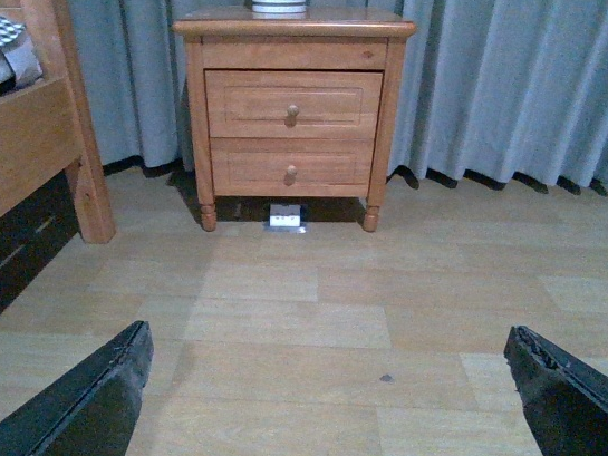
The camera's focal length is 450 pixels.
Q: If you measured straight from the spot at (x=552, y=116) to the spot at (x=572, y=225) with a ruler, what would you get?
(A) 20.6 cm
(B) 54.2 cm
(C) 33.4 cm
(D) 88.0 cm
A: C
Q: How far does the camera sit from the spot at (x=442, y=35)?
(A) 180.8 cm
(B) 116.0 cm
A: B
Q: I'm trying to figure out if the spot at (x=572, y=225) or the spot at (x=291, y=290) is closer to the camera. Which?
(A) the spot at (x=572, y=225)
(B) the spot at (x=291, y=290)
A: B
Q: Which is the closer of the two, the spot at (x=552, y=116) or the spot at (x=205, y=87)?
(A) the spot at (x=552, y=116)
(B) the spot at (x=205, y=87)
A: B
